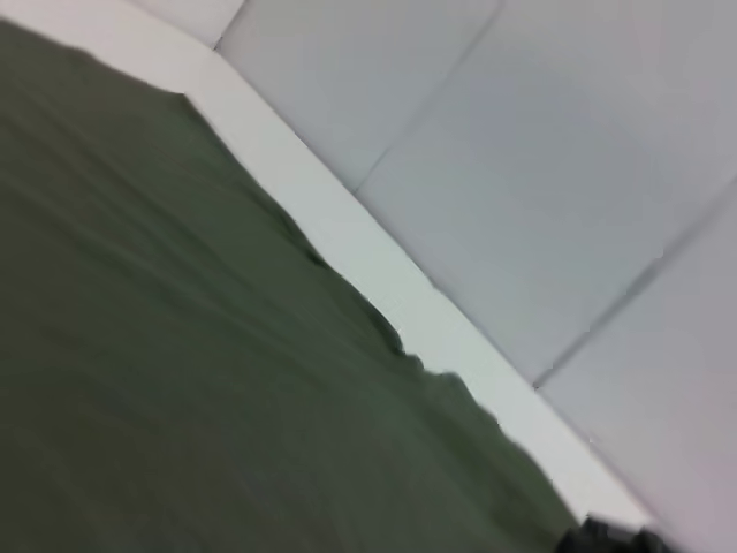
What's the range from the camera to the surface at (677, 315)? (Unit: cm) ~79.6 centimeters
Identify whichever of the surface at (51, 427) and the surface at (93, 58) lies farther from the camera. The surface at (93, 58)
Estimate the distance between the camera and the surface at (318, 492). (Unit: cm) ~36.4 centimeters
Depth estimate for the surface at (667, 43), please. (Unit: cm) ~82.9 centimeters
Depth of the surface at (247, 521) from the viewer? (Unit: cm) ~30.6 centimeters
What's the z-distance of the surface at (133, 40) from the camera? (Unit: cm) ~84.8 centimeters
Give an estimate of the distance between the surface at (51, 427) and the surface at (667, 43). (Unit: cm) ~80.6 centimeters
